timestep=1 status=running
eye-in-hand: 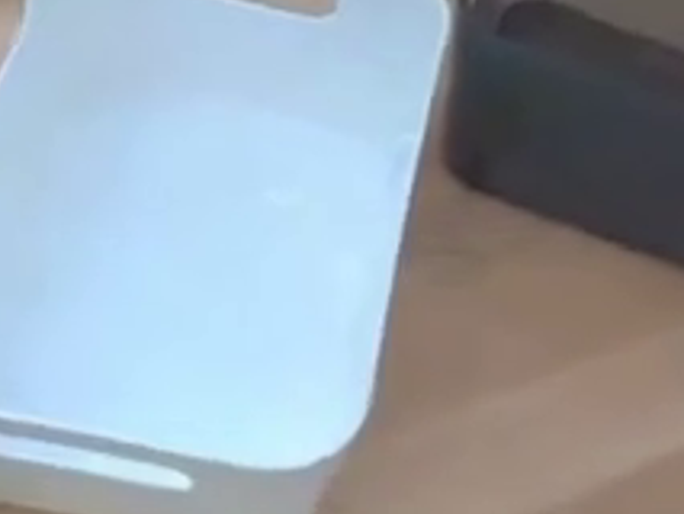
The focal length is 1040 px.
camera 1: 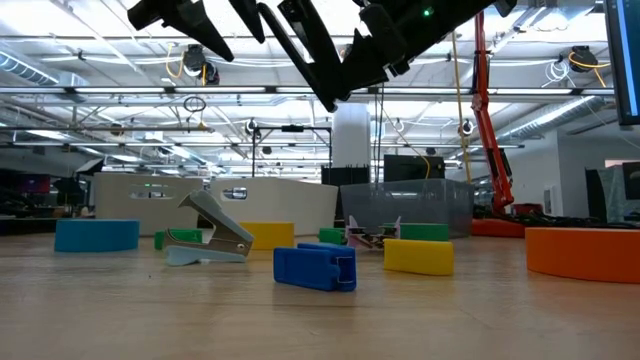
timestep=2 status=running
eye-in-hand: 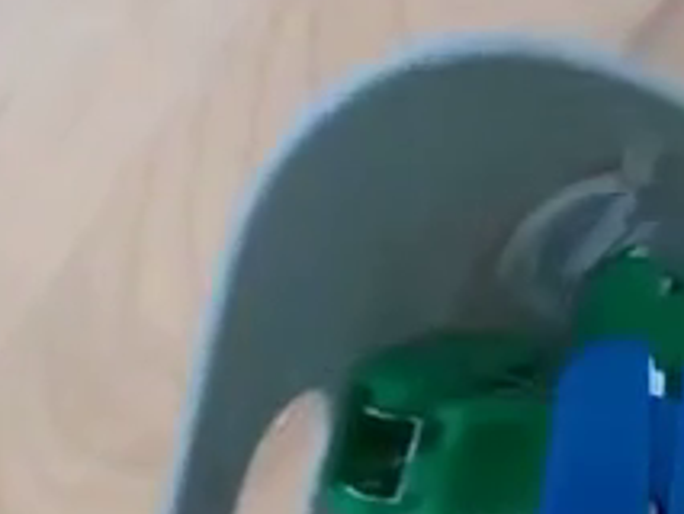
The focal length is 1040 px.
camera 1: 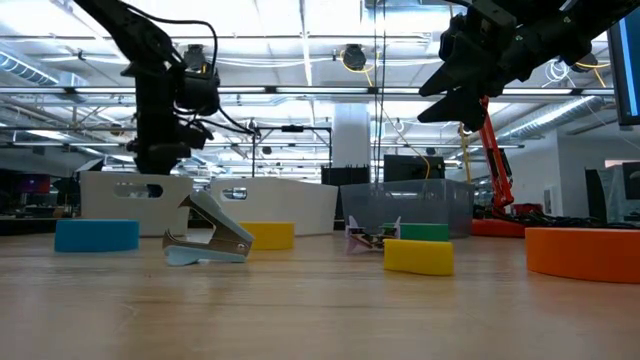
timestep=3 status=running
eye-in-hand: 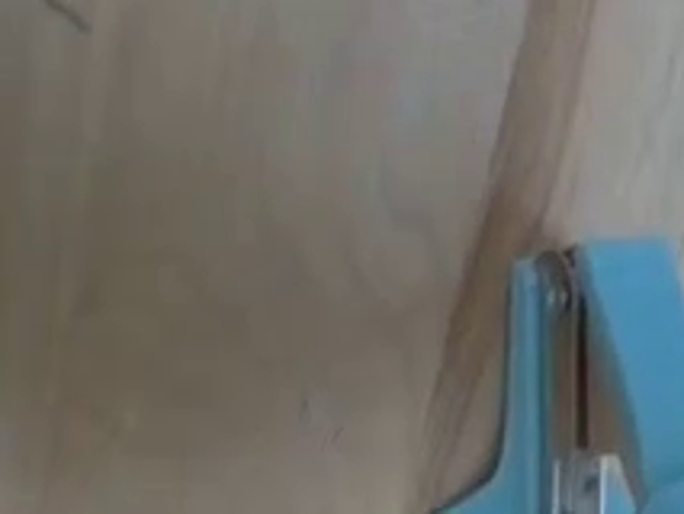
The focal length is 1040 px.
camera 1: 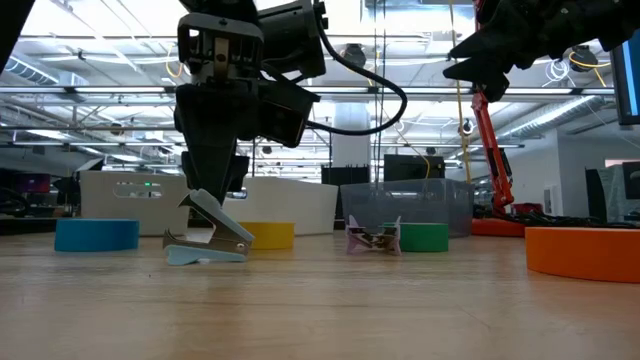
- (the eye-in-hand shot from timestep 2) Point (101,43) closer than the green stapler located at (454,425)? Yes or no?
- No
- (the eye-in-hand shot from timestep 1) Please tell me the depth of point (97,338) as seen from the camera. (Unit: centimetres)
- 36.4 centimetres
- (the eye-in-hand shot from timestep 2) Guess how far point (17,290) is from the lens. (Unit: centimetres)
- 19.2 centimetres
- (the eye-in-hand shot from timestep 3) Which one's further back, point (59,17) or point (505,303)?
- Point (505,303)
